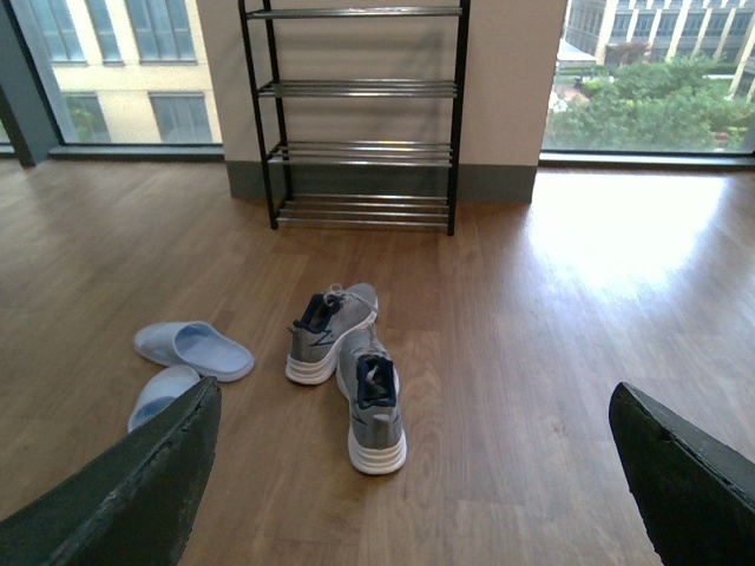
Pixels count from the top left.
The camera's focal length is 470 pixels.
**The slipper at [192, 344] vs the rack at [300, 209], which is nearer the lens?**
The slipper.

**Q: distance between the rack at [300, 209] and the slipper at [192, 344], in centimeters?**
Approximately 71.8 cm.

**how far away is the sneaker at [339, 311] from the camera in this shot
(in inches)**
Approximately 32.6 in.

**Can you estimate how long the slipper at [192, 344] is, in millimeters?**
Approximately 231 mm.

